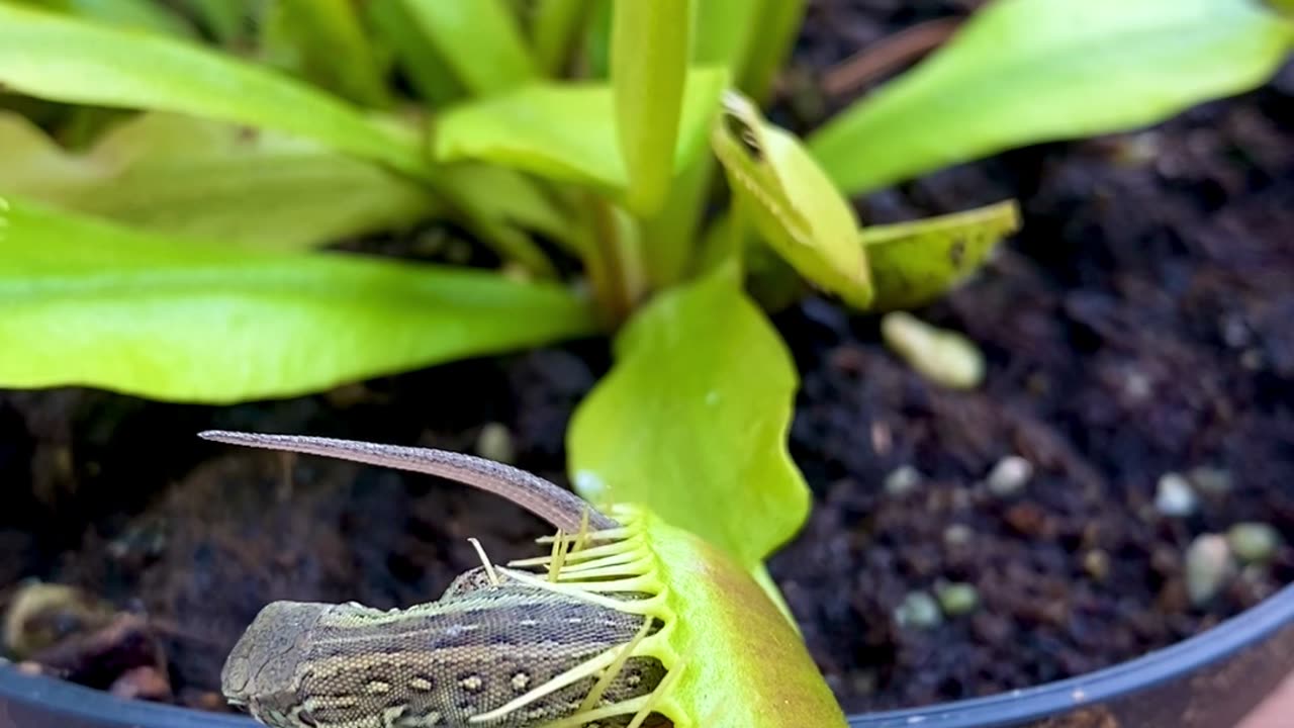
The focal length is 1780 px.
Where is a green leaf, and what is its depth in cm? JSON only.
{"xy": [698, 422], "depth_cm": 13.2}
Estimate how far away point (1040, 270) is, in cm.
17.4
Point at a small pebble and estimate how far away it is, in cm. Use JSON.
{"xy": [933, 351], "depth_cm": 16.2}
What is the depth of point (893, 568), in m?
0.145
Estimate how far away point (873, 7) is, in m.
0.201
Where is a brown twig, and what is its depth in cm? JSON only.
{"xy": [888, 56], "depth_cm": 19.2}
